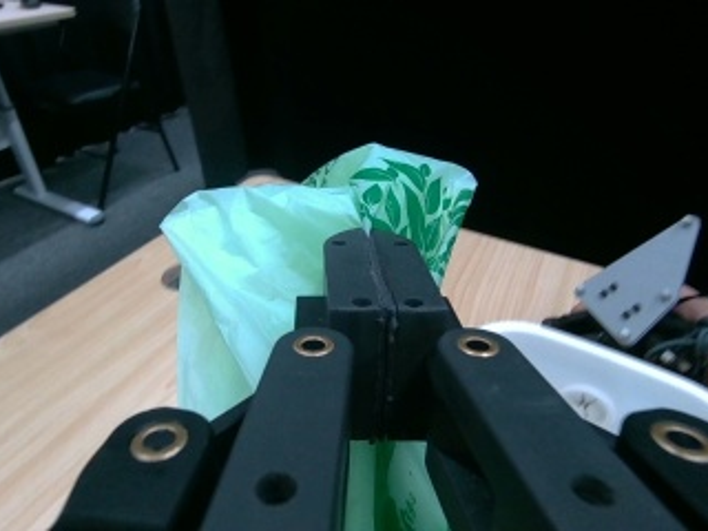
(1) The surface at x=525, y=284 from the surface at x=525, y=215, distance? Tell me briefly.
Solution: Best guess: 76.9 centimetres.
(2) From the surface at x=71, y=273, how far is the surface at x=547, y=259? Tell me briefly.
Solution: roughly 150.9 centimetres
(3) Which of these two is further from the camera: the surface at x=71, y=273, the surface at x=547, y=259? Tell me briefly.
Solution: The surface at x=71, y=273 is deeper.
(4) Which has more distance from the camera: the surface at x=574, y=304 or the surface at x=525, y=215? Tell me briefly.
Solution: The surface at x=525, y=215 sits farther back.
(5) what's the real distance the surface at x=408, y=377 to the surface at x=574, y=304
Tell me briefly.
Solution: I get 47.3 centimetres.
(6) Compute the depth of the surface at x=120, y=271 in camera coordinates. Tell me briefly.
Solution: The camera is 52.8 centimetres from the surface at x=120, y=271.
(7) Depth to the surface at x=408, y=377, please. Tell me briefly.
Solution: Looks like 8.7 centimetres.
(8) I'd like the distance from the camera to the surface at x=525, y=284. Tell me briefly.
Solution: Close to 53.2 centimetres.
